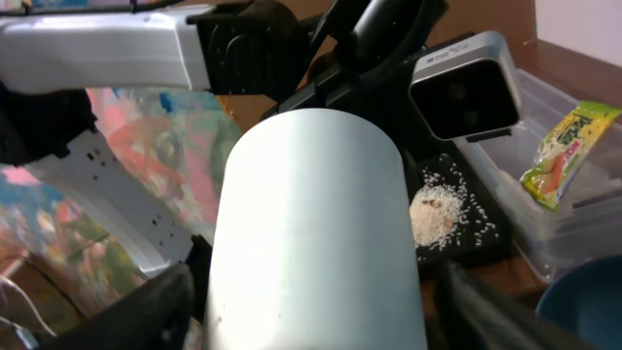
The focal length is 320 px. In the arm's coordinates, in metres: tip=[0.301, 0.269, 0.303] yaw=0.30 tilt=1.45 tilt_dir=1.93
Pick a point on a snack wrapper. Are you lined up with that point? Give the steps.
Snack wrapper: pixel (567, 145)
Going straight down, the gripper lands at: (307, 289)
Offset right in the image ~ 0.234 m
Offset up in the image ~ 0.271 m
Image right, in the arm's axes = (cos(yaw), sin(yaw)) = (cos(0.30), sin(0.30)) = (0.955, 0.296)
Image up, in the arm's axes = (-sin(yaw), cos(yaw)) = (-0.296, 0.955)
Move = offset right * image right + offset up * image up = 0.234 * (0.955, 0.296) + 0.271 * (-0.296, 0.955) = (0.143, 0.328) m
New position = tip + move = (0.301, 0.269) + (0.143, 0.328) = (0.444, 0.597) m
Distance to move = sqrt(0.143**2 + 0.328**2) = 0.358 m
Lined up (within 0.02 m)? 0.358 >= 0.02, so no
